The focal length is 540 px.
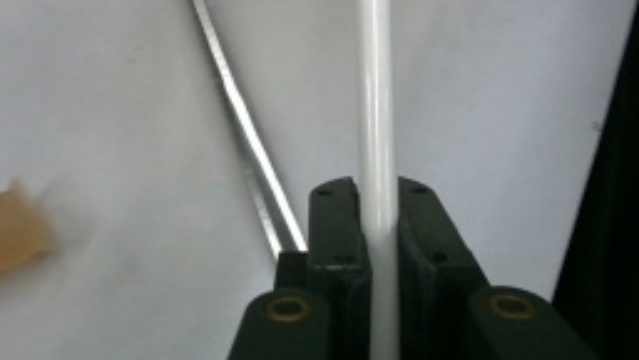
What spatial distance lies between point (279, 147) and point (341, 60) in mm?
36

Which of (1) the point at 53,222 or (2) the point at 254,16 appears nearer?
(1) the point at 53,222

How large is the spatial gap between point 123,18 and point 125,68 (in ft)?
0.055

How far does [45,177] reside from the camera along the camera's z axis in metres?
0.147

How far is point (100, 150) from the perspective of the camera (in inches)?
5.96

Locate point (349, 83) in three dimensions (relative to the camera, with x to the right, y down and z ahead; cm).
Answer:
(0.9, -3.0, 16.9)

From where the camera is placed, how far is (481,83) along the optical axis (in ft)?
0.579

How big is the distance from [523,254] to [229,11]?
11.8 cm

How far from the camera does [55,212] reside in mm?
145

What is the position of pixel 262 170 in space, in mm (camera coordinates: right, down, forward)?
(-16, -3, 157)

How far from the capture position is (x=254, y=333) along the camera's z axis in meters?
0.065

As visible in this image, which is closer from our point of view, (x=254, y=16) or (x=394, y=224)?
(x=394, y=224)

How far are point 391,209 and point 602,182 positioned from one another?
0.161m

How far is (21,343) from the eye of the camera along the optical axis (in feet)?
0.440

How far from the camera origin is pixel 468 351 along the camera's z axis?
67 mm

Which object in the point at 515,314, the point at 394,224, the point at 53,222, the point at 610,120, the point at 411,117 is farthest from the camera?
the point at 610,120

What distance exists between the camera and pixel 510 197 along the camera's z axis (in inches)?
6.58
